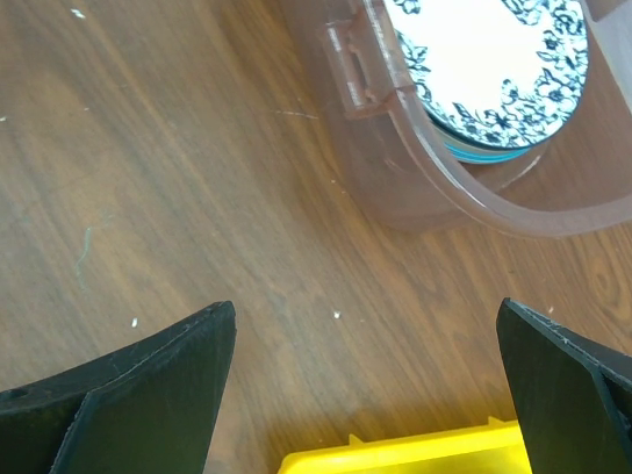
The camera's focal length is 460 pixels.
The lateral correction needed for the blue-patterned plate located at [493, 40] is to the right.
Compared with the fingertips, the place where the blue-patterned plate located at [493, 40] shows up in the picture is higher.
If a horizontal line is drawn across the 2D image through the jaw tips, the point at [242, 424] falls below it.
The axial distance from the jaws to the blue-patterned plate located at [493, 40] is 31.2cm.
